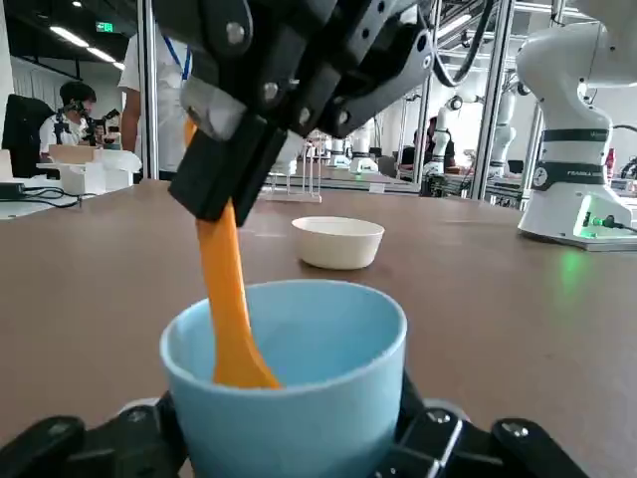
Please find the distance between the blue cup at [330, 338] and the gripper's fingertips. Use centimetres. 2.1
